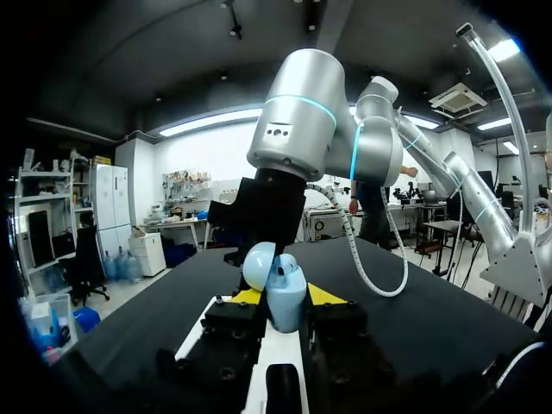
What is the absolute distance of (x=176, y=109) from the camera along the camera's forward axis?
99.23 inches

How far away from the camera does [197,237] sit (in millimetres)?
2954

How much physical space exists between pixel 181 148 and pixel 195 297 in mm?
3718

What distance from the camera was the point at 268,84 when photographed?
8.471 ft

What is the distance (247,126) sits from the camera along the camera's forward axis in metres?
3.089

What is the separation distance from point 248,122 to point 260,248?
3569 millimetres

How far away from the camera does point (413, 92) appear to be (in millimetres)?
2384

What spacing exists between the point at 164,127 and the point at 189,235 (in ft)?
7.120

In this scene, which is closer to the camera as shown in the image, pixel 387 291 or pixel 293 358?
pixel 293 358

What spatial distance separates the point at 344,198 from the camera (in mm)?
2971

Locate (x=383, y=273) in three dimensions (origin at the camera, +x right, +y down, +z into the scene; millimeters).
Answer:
(222, 133, 372)

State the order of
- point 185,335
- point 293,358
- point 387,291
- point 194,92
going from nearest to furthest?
point 293,358
point 185,335
point 387,291
point 194,92

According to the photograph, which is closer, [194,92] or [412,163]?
[194,92]

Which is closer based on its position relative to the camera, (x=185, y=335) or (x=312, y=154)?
(x=312, y=154)

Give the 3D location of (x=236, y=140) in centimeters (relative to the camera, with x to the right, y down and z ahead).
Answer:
(-97.3, -144.1, 309.2)

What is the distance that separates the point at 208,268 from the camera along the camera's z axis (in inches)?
19.72

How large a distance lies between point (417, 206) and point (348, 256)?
2.521 metres

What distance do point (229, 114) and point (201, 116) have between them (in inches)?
20.75

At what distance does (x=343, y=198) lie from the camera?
2.970 metres

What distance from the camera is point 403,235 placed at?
319.6 cm

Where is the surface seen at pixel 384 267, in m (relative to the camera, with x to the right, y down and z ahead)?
(0.243, 0.129, 0.406)

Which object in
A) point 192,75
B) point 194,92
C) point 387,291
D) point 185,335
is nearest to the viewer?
point 185,335

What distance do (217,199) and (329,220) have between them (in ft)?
6.562
